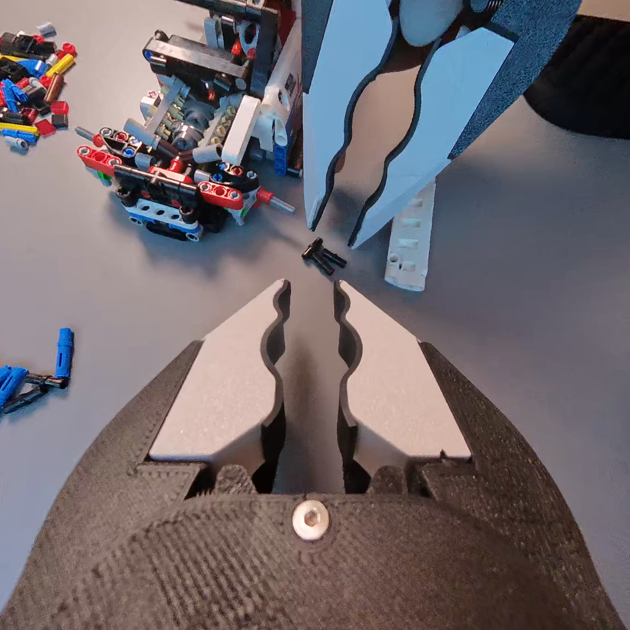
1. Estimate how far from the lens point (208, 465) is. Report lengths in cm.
About 6.3 cm from the camera.
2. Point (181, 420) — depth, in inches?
Looks like 2.8 in.
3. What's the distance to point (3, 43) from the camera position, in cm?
The camera is 19.4 cm from point (3, 43).
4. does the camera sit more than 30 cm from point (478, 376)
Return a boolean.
False
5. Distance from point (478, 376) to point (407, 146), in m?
Looks like 0.126 m.
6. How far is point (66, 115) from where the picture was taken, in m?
The camera is 0.193 m from point (66, 115).
